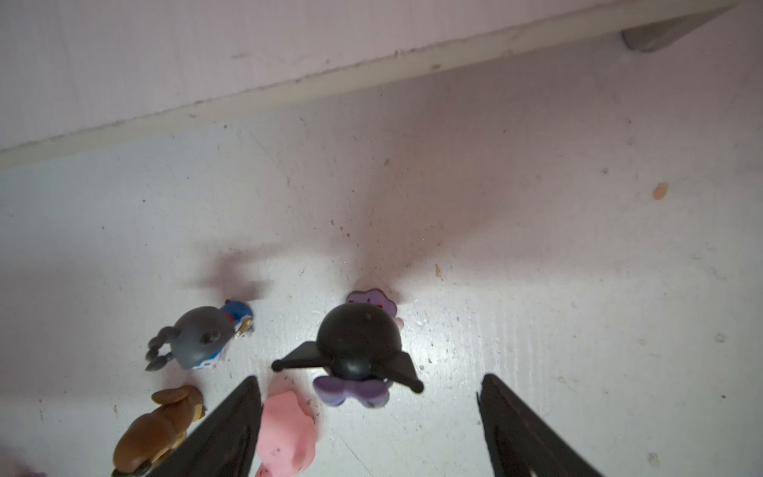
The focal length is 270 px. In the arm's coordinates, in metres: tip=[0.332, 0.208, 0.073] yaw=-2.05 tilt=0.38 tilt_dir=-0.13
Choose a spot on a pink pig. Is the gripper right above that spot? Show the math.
Pink pig: pixel (287, 438)
Going straight down, the gripper lands at: (374, 370)
Error right in the picture ≈ -0.054 m
Error up in the picture ≈ -0.064 m
Picture right, in the arm's axes = (cos(yaw), sin(yaw)) = (cos(-2.05), sin(-2.05)) = (-0.461, -0.887)
Picture up, in the arm's axes = (-sin(yaw), cos(yaw)) = (0.887, -0.461)
Move = error right · picture right + error up · picture up = -0.054 · (-0.461, -0.887) + (-0.064) · (0.887, -0.461) = (-0.032, 0.077) m
Target = tip + move = (0.332, 0.208) + (-0.032, 0.077) = (0.300, 0.285) m
Distance to move = √((-0.032)² + 0.077²) = 0.083 m
Lined up (within 0.02 m)? 0.083 ≥ 0.02, so no
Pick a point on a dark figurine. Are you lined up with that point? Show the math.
Dark figurine: pixel (200, 336)
Going straight down, the gripper lands at: (374, 370)
Error right in the picture ≈ -0.089 m
Error up in the picture ≈ 0.000 m
Picture right, in the arm's axes = (cos(yaw), sin(yaw)) = (cos(-2.05), sin(-2.05)) = (-0.461, -0.887)
Picture up, in the arm's axes = (-sin(yaw), cos(yaw)) = (0.887, -0.461)
Move = error right · picture right + error up · picture up = -0.089 · (-0.461, -0.887) + 0.000 · (0.887, -0.461) = (0.041, 0.079) m
Target = tip + move = (0.332, 0.208) + (0.041, 0.079) = (0.373, 0.287) m
Distance to move = √(0.041² + 0.079²) = 0.089 m
Lined up (within 0.02 m)? 0.089 ≥ 0.02, so no
